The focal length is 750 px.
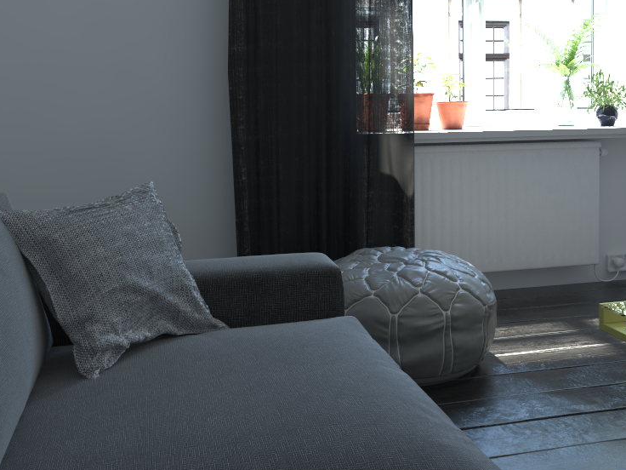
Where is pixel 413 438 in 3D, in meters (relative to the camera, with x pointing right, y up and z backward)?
(0.16, -0.31, -1.22)

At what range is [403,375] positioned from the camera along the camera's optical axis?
1.55m

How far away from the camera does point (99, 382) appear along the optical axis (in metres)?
1.50

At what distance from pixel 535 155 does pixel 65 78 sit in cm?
210

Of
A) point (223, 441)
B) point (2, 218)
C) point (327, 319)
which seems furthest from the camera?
point (327, 319)

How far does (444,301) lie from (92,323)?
3.89 ft

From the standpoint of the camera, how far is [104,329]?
1.57 metres

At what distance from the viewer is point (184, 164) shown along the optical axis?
122 inches

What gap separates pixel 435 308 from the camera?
237cm

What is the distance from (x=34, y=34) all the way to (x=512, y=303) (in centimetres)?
232

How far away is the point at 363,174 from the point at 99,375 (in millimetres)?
1766

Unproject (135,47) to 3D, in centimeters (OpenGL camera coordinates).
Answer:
(-72, 76, -298)

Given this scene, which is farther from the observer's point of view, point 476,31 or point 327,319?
point 476,31

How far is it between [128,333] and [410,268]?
111cm

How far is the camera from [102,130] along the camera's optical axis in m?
3.01

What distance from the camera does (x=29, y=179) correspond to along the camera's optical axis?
2.99 m

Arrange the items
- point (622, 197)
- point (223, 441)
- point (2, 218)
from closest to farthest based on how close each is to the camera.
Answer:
point (223, 441) → point (2, 218) → point (622, 197)

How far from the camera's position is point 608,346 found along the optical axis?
280 cm

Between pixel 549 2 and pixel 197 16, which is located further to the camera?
pixel 549 2

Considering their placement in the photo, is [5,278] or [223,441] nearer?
[223,441]

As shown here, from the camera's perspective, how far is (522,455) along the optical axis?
6.54 ft

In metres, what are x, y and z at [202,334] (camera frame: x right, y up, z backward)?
(-0.26, -0.23, -1.82)

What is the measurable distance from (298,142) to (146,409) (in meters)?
1.84
